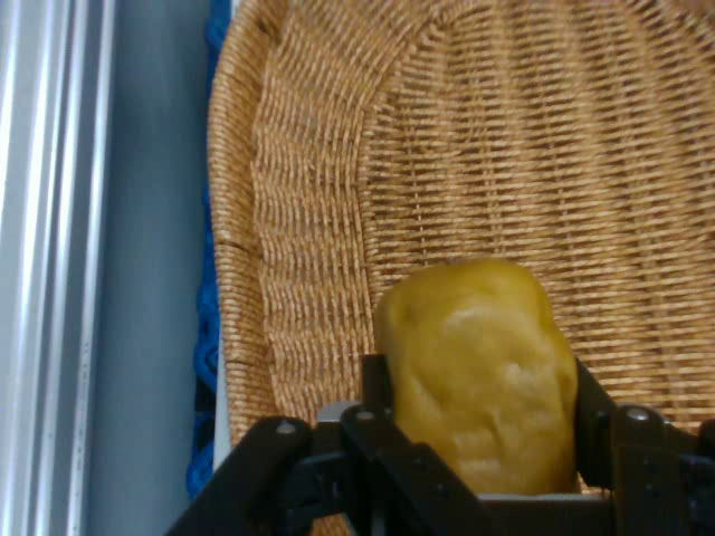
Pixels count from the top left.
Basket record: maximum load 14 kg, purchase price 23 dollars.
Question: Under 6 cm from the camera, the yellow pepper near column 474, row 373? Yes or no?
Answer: no

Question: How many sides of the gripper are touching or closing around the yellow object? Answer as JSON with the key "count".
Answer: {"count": 2}

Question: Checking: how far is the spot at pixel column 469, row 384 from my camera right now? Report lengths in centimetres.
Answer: approximately 15.1 cm

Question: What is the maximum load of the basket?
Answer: The basket's maximum load is 14 kg.

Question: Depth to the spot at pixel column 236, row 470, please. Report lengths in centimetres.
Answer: approximately 11.6 cm

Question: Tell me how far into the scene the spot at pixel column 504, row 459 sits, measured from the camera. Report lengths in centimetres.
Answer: approximately 14.6 cm

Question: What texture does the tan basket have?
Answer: It has a woven, wicker-like texture.

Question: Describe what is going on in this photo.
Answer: A black gripper is holding a shiny, mustard-yellow object that looks like a pepper above a tan woven basket. Some blue material shows along the left edge of the basket, next to a grey surface. Silvery metal rails run along the far left.

